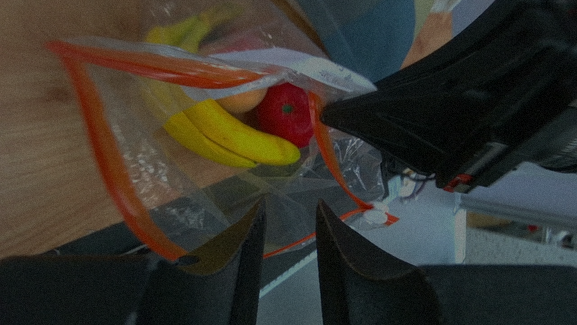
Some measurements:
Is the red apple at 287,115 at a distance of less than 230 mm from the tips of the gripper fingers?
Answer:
Yes
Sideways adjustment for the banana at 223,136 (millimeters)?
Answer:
Left by 57 mm
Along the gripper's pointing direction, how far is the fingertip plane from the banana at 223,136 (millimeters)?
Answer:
Approx. 92 mm
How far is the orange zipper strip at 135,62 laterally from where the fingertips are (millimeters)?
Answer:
Left by 68 mm
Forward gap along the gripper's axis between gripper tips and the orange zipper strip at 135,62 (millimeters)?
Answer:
Approx. 33 mm
